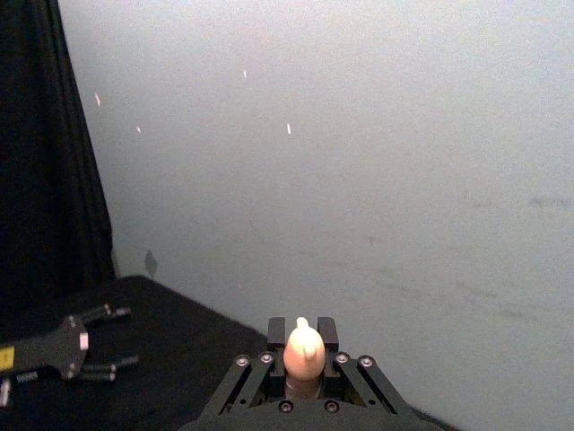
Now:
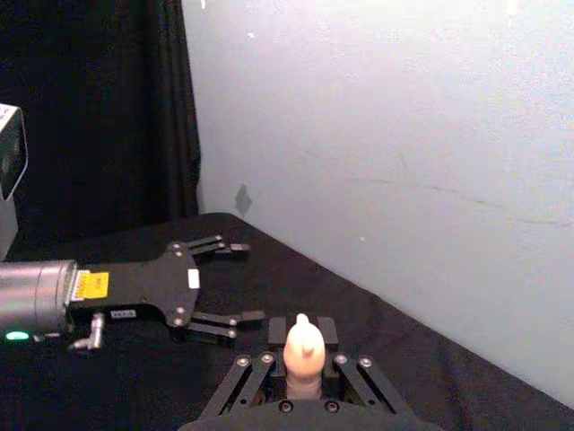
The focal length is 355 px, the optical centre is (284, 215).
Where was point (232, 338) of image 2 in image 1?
[112, 381]
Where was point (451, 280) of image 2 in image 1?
[297, 310]
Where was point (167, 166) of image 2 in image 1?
[79, 239]
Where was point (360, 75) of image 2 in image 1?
[216, 165]
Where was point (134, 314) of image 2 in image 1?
[35, 376]
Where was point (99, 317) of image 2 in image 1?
[6, 382]
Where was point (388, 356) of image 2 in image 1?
hidden
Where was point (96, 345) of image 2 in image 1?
[4, 404]
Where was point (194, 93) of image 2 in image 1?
[99, 173]
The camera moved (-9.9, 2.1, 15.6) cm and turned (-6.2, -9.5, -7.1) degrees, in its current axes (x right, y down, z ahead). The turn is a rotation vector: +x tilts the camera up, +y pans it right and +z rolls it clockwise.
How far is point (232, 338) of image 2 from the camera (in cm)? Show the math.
Same point in image 1: (112, 381)
Lens distortion: small
With the camera's turn undone = (112, 381) rotated by (6.2, 9.5, 7.1) degrees = (170, 311)
Shift in x = 170 - 232 = -62 px
Pixels from centre = 170 - 284 = -114 px
Depth = (focal length * move right - pixels from centre * move ahead) / shift = (355 * (-9.9) - (-114) * 15.6) / (-62) = (-3514.5 - (-1778.4)) / (-62) = -1736.1 / (-62) = 28.0 cm
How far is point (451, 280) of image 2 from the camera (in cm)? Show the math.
Same point in image 1: (297, 310)
Lens distortion: small
With the camera's turn undone = (297, 310) rotated by (6.2, 9.5, 7.1) degrees = (346, 276)
Shift in x = 346 - 451 = -105 px
Pixels from centre = 346 - 284 = 62 px
Depth = (focal length * move right - pixels from centre * move ahead) / shift = (355 * (-9.9) - 62 * 15.6) / (-105) = (-3514.5 - 967.2) / (-105) = -4481.7 / (-105) = 42.7 cm
